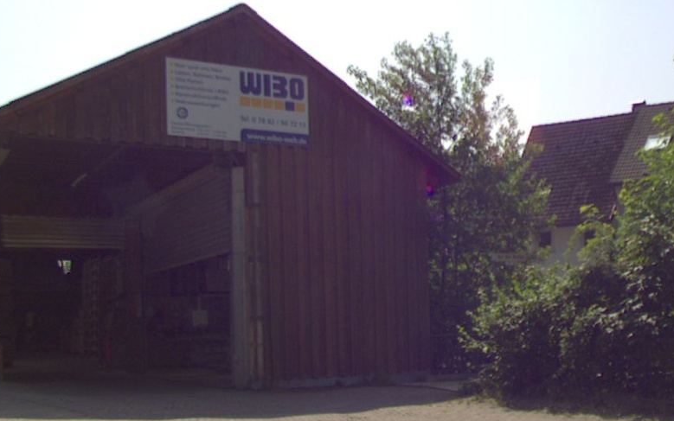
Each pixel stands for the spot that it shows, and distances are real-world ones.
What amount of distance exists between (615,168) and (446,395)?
27934 mm

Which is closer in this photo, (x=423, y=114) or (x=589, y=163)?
(x=423, y=114)

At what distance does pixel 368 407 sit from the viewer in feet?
46.9

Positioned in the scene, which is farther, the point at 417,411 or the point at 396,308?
the point at 396,308

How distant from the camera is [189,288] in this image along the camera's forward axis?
3313 centimetres

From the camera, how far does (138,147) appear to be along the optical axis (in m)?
17.7

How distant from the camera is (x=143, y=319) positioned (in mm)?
25519

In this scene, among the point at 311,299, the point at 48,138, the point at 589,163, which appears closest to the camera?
the point at 48,138

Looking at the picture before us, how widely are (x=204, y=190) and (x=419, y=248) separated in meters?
5.06

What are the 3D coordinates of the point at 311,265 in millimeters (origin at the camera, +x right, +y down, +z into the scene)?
(-506, 1157, 18587)

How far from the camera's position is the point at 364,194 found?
19390 mm

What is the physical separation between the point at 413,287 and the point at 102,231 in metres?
10.4

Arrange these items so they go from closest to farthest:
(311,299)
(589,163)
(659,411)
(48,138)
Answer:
(659,411) → (48,138) → (311,299) → (589,163)

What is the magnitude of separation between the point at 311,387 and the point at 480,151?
675 centimetres

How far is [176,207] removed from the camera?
22.4m

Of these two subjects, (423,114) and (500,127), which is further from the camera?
(423,114)

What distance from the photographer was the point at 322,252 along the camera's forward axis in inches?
739

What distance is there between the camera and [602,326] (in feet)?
44.0

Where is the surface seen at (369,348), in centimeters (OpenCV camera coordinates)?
(75, 298, 1897)

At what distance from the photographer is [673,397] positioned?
40.1ft

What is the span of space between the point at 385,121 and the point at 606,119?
27.9 metres

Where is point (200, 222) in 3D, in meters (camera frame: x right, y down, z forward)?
(-3.12, 0.29, 20.74)

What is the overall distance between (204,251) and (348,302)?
3694 millimetres
